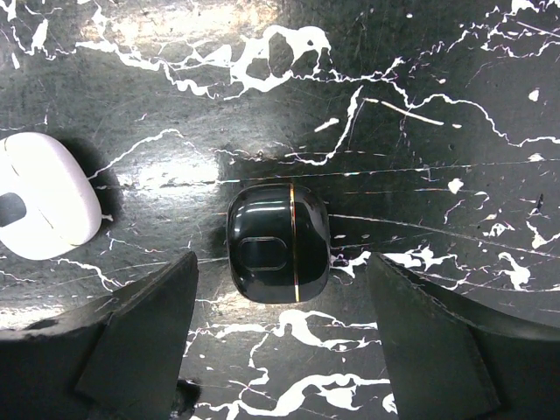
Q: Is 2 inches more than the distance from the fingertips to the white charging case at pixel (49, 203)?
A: Nope
